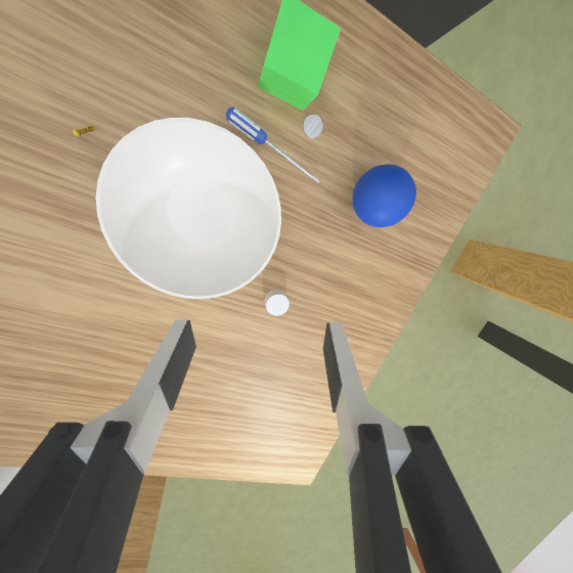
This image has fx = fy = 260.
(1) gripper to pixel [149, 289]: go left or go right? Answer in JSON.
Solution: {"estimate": "left"}
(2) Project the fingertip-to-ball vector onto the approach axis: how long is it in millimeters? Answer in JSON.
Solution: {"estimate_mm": 177}
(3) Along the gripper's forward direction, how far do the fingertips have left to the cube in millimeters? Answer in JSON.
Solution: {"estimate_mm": 198}
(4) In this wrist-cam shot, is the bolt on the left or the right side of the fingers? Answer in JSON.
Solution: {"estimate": "left"}
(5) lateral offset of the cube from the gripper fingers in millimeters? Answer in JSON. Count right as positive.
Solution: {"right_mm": 23}
